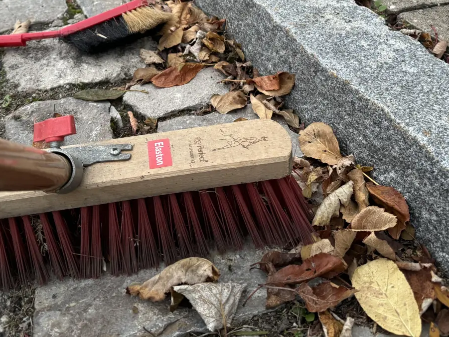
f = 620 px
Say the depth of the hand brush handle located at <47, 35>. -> About 79.6 cm.
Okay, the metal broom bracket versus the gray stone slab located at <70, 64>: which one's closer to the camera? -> The metal broom bracket.
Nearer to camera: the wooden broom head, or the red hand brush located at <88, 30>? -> The wooden broom head.
